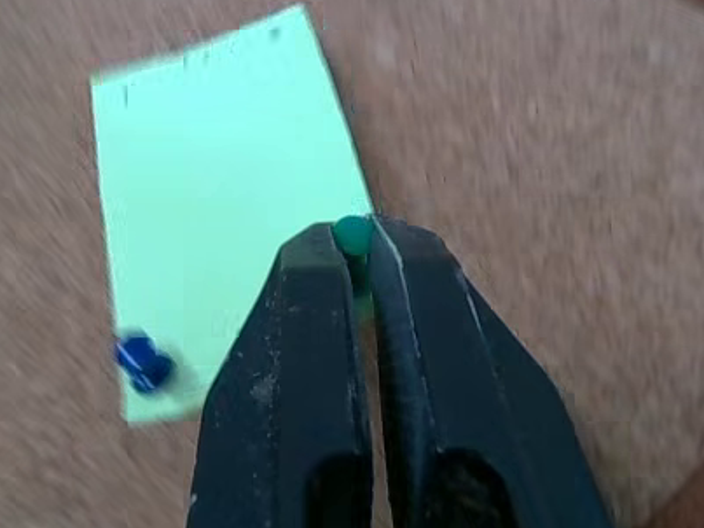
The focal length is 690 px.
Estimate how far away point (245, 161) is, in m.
0.14
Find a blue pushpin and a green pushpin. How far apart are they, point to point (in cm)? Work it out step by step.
Blue pushpin: pixel (142, 361), depth ≈ 11.5 cm
Green pushpin: pixel (350, 231), depth ≈ 9.7 cm
Gap across the image ≈ 4.0 cm
Depth gap = 11.5 − 9.7 = 1.8 cm
Total distance = √(gap across the image² + depth gap²) = √(4.0² + 1.8²) = 4.4 cm
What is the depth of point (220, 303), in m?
0.13
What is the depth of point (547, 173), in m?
0.14
